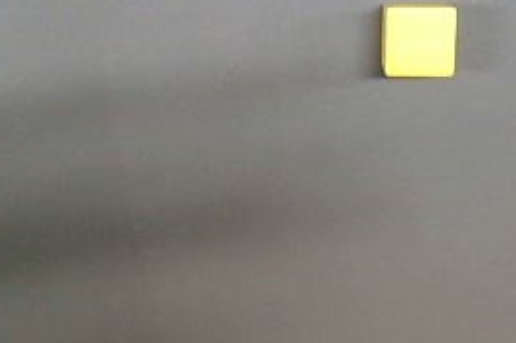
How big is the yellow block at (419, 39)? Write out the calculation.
Actual size ≈ 5.2 cm
Edge pixels: (419, 4), (419, 77)
Size in pixels = 77 − 4 = 73 px
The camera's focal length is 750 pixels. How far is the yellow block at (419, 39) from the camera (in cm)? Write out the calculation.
Depth = focal length × actual size ÷ size in pixels = 750 × 5.2 ÷ 73 = 53.4 cm
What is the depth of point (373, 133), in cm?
59.3
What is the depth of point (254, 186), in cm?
60.3
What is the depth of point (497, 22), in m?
0.573
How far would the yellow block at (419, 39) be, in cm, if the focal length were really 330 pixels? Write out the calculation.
Depth = focal length × actual size ÷ size in pixels = 330 × 5.2 ÷ 73 = 23.5 cm
